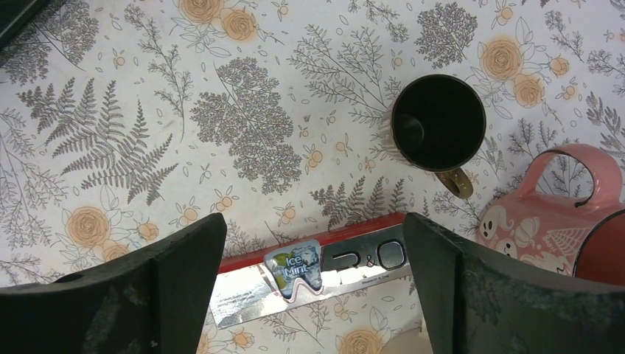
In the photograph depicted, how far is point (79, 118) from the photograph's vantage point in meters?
0.30

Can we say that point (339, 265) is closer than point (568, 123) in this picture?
Yes

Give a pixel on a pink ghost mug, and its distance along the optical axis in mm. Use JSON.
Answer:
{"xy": [545, 221], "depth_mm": 228}

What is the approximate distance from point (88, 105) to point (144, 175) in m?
0.08

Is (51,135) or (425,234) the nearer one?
(425,234)

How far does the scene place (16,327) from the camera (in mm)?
50

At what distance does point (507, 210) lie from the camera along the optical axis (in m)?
0.27

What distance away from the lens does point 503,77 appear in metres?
0.30

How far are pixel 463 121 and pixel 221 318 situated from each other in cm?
25.0

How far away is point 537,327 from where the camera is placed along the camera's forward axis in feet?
0.20

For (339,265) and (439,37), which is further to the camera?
(439,37)

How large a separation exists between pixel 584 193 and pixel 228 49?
375 mm

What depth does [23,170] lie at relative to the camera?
11.69 inches

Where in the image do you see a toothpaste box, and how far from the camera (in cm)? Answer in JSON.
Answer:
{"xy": [324, 272], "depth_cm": 26.8}

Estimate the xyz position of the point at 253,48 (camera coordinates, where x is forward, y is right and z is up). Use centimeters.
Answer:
(29.6, -5.8, 12.3)

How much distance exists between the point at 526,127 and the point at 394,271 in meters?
0.19

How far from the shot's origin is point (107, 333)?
6.7 cm

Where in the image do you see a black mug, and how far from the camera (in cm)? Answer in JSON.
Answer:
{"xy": [438, 122], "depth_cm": 27.1}

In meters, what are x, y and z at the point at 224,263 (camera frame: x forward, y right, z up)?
(0.280, -0.080, -0.073)

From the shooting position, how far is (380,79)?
30.1 centimetres
